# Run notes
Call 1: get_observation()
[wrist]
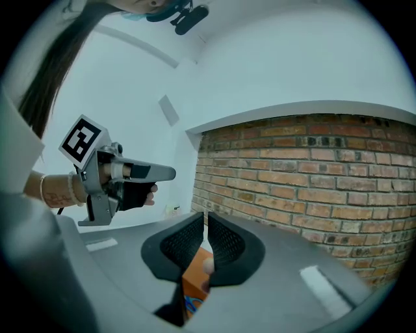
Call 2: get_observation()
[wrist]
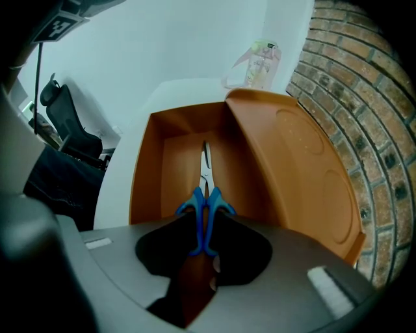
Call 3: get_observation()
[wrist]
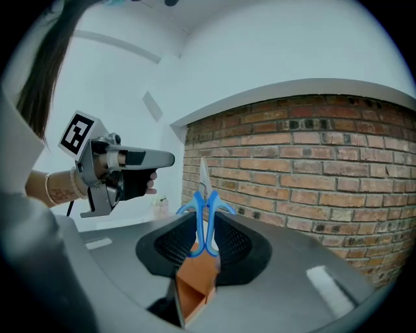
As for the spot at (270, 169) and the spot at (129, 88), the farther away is the spot at (129, 88).
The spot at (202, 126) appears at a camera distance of 67.9 centimetres.
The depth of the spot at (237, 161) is 49.1 centimetres.
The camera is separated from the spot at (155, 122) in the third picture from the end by 68.6 centimetres.
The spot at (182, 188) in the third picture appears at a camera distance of 77.7 centimetres.
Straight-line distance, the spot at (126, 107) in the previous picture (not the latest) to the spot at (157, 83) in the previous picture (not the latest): 32.7 centimetres.
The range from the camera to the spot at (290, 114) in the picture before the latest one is 10.8 centimetres.
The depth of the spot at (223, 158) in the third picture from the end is 62.4 centimetres.
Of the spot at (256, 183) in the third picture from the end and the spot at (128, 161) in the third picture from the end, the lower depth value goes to the spot at (128, 161) in the third picture from the end.
